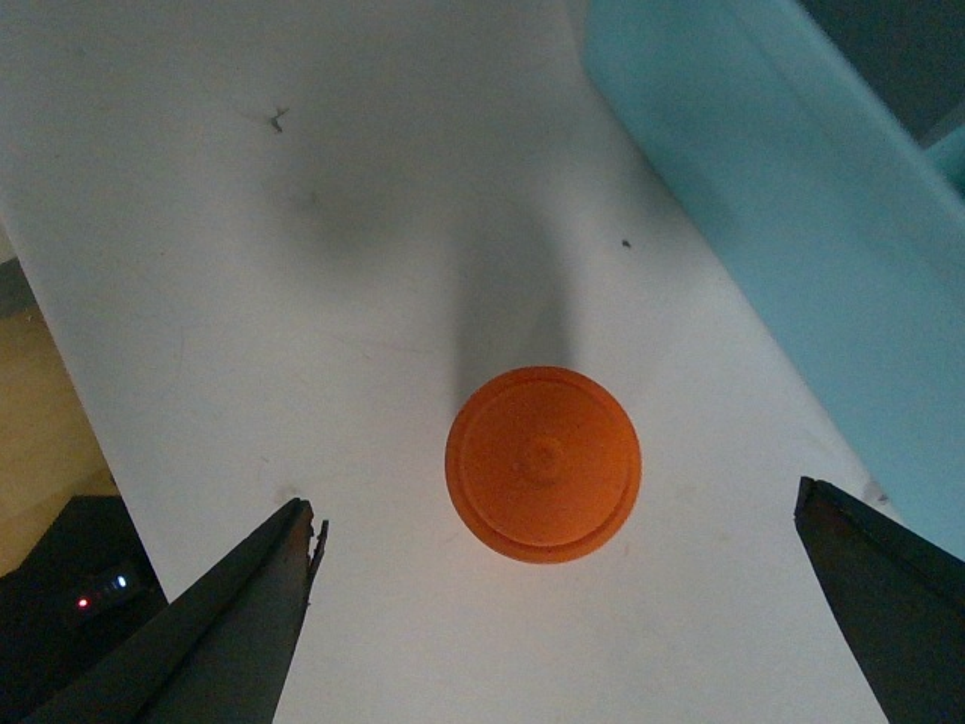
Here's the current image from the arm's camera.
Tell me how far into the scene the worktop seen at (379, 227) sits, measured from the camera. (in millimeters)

231

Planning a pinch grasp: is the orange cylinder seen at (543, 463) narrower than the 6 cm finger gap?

yes

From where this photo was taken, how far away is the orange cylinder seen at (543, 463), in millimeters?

132

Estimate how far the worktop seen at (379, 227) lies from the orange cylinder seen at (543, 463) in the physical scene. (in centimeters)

13.5

